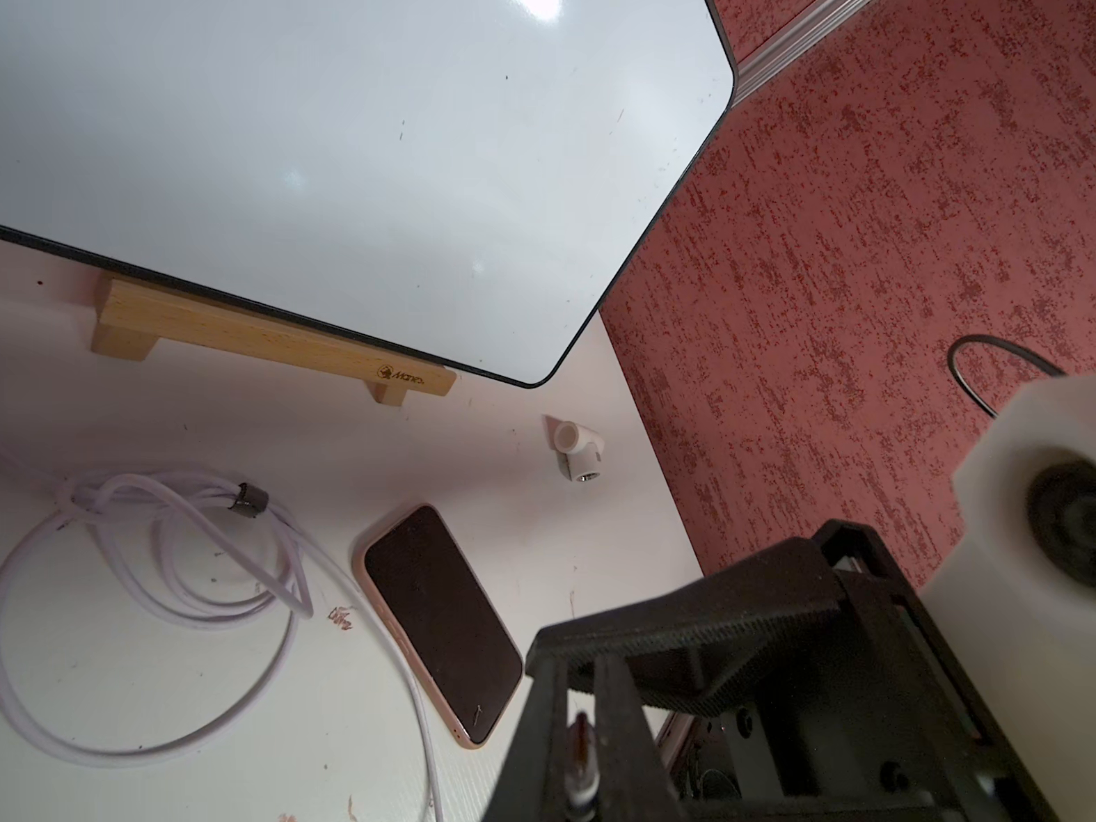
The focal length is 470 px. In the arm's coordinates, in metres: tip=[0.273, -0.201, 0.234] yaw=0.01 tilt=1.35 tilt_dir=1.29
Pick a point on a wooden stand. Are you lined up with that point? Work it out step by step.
Wooden stand: pixel (143, 311)
Going straight down, the gripper lands at: (163, 778)
Gap right in the picture: about -0.104 m
Gap up in the picture: about 0.147 m
Picture right, in the arm's axes = (cos(yaw), sin(yaw)) = (cos(0.01), sin(0.01)) = (1.000, 0.010)
Picture up, in the arm's axes = (-sin(yaw), cos(yaw)) = (-0.010, 1.000)
Move = gap right * picture right + gap up * picture up = -0.104 * (1.000, 0.010) + 0.147 * (-0.010, 1.000) = (-0.105, 0.146) m
New position = tip + move = (0.273, -0.201) + (-0.105, 0.146) = (0.168, -0.055) m
Distance to move = sqrt((-0.105)^2 + 0.146^2) = 0.180 m
Lined up (within 0.02 m)? 0.180 >= 0.02, so no
